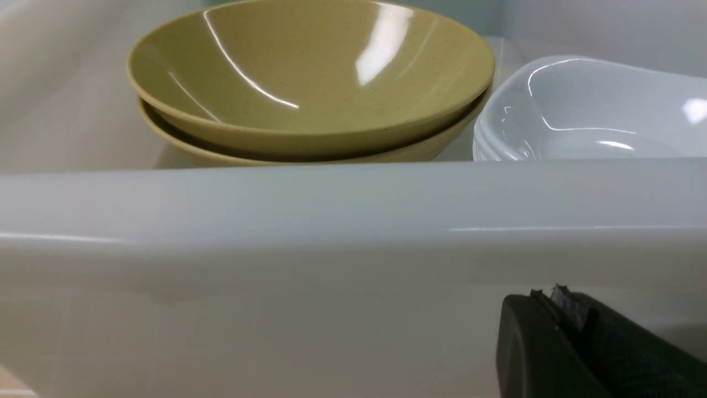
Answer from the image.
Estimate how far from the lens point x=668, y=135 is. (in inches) 9.2 in
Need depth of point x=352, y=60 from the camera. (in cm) 39.2 cm
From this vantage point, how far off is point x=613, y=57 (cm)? 35.3 cm
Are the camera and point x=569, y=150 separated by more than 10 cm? yes
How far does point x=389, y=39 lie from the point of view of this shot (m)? 0.386 m
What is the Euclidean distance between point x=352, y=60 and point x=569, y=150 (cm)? 21.0 cm
